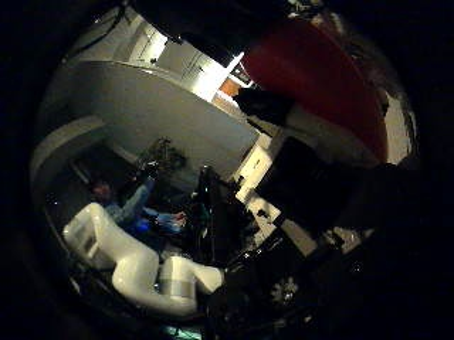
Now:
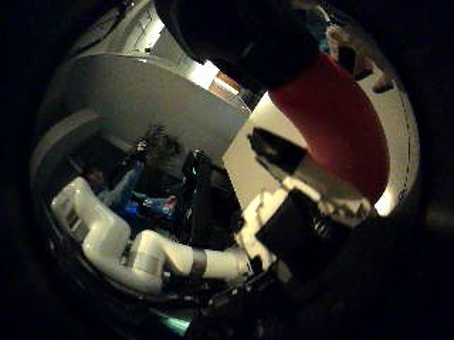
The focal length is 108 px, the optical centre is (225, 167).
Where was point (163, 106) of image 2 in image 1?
[169, 119]
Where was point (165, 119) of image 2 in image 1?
[170, 131]
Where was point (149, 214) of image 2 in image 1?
[161, 232]
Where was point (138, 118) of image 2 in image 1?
[143, 129]
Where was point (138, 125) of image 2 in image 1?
[143, 136]
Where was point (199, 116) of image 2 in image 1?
[204, 130]
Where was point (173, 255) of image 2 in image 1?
[203, 278]
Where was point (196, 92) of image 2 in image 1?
[200, 105]
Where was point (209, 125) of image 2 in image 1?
[214, 138]
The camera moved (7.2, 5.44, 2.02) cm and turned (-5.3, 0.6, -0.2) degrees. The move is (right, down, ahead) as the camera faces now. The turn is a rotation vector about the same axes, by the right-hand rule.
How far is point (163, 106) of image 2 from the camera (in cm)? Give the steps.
Match in image 1: (169, 119)
Lens distortion: too large to triangulate
Depth by eye: about 147.9 cm
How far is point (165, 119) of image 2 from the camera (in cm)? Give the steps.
Match in image 1: (170, 131)
Lens distortion: too large to triangulate
Depth by eye: about 161.8 cm
